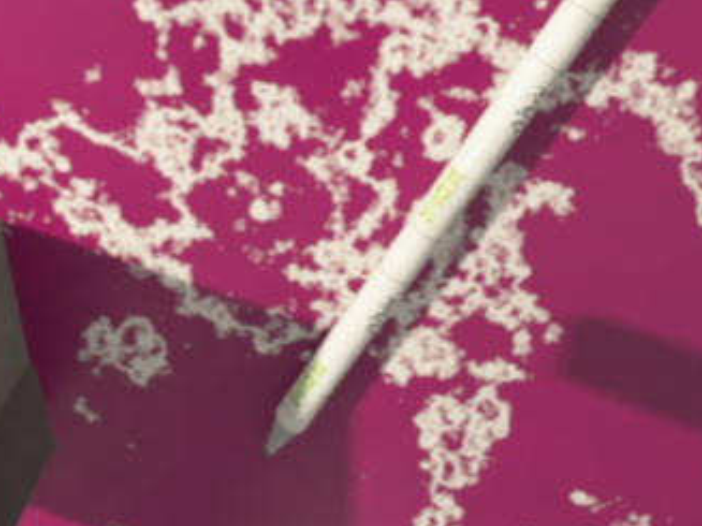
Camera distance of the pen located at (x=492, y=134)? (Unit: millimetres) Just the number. 141
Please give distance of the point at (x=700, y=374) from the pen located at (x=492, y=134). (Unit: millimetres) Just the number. 80
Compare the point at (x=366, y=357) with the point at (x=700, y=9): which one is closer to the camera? point at (x=700, y=9)
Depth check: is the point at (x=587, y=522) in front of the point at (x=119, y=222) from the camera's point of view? No.
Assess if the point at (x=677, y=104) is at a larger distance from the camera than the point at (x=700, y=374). No.
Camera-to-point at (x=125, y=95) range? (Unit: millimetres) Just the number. 144
